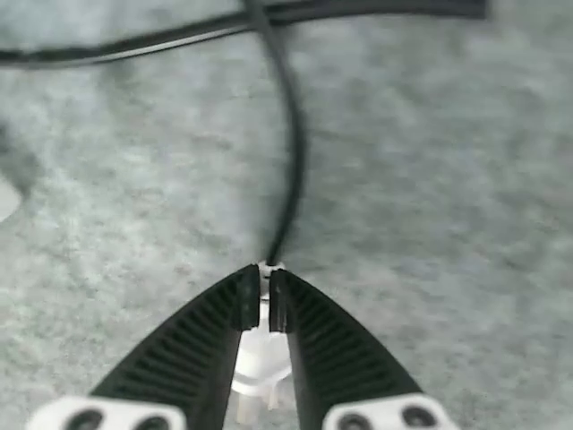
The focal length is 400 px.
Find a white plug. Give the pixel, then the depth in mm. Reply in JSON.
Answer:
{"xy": [261, 363], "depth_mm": 135}

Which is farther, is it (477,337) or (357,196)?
(477,337)

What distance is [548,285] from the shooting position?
0.414 ft

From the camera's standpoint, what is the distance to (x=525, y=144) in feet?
0.354

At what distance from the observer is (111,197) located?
0.117 m

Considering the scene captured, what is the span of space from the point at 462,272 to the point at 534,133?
0.045m

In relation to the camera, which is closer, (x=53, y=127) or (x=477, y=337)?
(x=53, y=127)

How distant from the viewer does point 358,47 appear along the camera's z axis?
99 mm

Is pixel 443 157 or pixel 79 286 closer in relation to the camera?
pixel 443 157

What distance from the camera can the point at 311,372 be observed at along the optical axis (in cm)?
8.9

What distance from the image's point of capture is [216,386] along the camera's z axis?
8.8 cm

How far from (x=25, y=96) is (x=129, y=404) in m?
0.083

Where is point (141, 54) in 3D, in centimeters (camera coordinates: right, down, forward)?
(-3.8, -4.0, 10.1)

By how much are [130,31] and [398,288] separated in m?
0.103

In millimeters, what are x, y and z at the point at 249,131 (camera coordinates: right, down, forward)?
(-12, -23, 108)

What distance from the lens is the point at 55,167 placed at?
11.4 centimetres

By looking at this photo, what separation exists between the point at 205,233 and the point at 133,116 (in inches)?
1.49

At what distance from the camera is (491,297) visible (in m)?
0.128
